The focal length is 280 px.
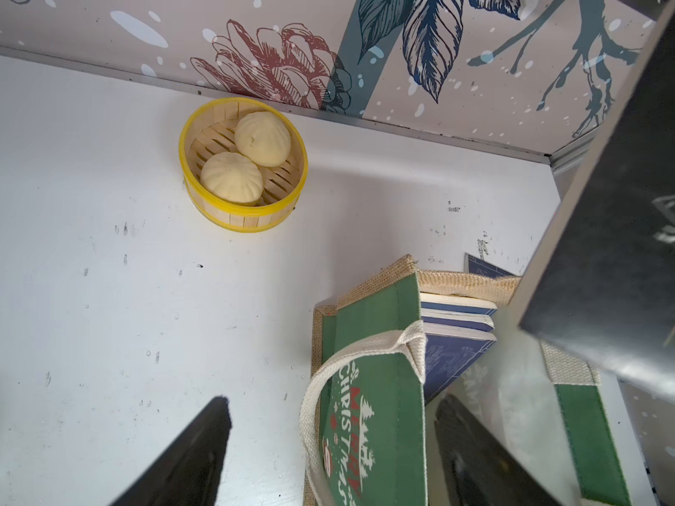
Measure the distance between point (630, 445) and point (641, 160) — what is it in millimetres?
728

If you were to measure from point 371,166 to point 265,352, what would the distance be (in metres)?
0.343

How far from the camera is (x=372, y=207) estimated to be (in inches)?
19.46

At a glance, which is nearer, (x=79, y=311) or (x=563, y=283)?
(x=563, y=283)

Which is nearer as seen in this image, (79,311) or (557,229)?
(557,229)

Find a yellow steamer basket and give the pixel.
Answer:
(191, 131)

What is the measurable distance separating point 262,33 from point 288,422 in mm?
502

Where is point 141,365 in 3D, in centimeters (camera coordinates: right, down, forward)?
(-22.3, 11.9, 32.0)

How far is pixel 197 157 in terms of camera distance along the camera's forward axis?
1.245ft

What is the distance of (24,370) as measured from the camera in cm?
28.4

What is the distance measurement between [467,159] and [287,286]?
0.474 meters

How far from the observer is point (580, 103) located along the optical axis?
0.603 m

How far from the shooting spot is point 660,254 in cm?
13.1

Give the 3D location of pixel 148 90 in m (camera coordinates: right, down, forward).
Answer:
(-0.279, -0.226, 0.409)

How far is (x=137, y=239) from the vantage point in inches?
13.87

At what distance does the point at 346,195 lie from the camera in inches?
18.98

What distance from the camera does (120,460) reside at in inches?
11.52

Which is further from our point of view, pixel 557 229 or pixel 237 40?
pixel 237 40
